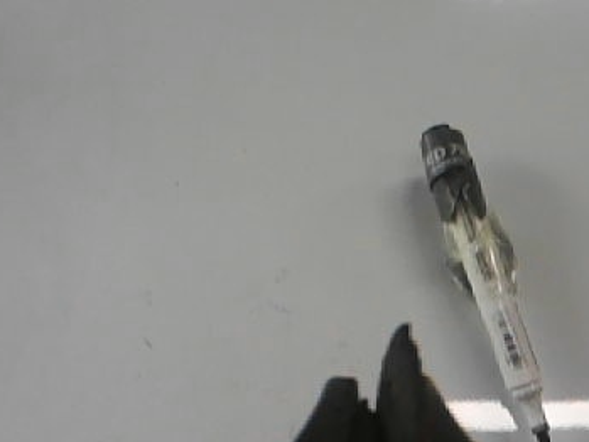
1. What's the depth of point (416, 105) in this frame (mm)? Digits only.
378
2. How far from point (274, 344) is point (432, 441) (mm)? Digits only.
260
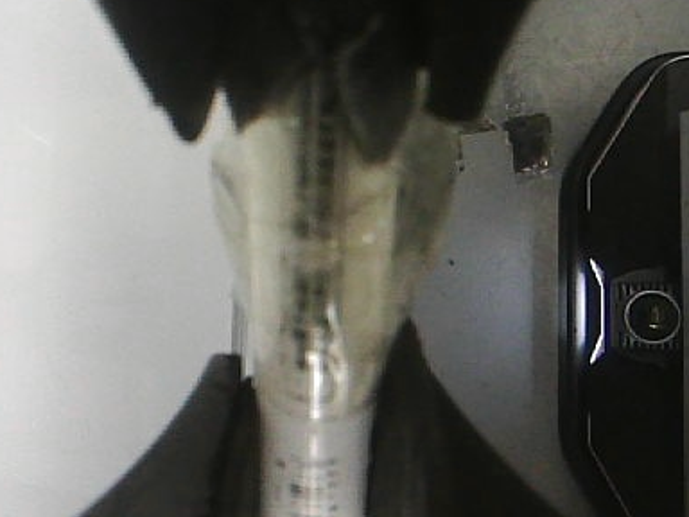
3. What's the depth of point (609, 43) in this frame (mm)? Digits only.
1013
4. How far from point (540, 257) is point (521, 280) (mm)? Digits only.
35
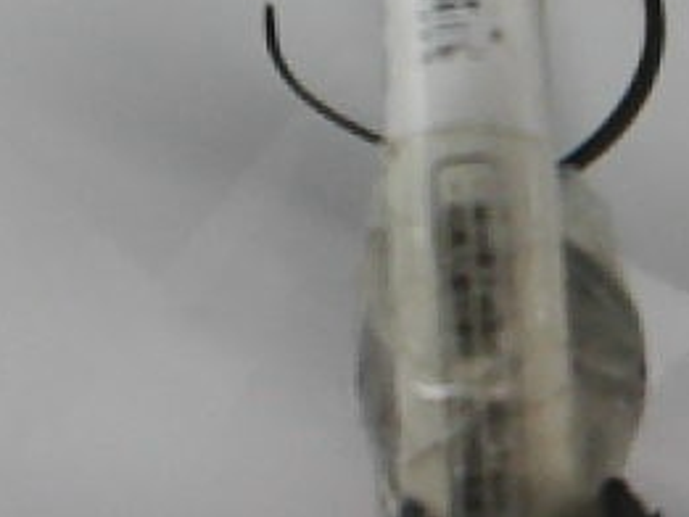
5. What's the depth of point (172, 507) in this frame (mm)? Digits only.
239
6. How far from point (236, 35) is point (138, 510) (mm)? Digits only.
96
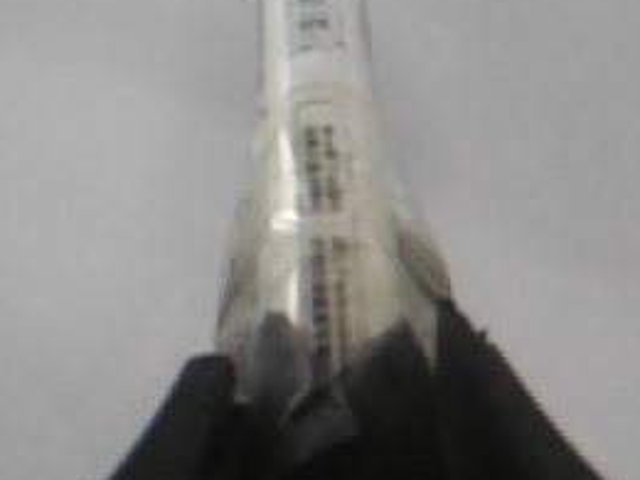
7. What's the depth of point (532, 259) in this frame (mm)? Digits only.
271
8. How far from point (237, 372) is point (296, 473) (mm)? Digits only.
23
